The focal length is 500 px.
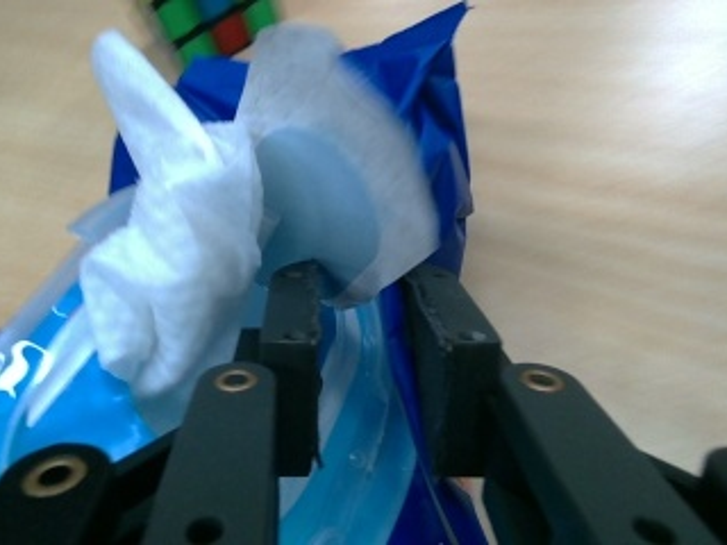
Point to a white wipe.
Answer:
(180, 214)

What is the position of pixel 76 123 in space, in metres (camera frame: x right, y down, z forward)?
(-0.139, -0.072, 0.226)

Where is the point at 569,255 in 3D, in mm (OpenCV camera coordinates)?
(57, -5, 144)

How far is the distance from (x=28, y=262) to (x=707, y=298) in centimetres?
22.1

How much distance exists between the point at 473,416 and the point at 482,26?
7.35 inches

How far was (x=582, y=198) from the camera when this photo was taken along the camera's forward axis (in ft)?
0.51

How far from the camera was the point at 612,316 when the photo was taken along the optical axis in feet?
0.43

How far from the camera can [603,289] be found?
137mm

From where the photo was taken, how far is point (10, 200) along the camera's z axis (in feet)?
0.67

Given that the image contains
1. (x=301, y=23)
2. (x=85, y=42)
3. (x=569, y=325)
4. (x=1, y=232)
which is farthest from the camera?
(x=85, y=42)

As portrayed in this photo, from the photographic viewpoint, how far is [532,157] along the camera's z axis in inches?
6.54

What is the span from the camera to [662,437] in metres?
0.12

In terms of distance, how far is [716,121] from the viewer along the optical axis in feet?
0.53

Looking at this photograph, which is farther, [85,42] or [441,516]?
[85,42]

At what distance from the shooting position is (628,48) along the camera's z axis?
7.37 inches

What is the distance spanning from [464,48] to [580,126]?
0.203 ft

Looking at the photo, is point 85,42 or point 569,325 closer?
point 569,325
